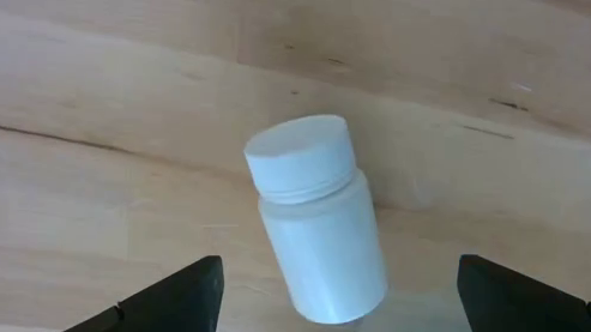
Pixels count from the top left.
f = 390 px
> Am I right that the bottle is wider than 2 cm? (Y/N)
Y
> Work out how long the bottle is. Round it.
Approx. 8 cm
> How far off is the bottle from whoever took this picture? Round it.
Approx. 13 cm
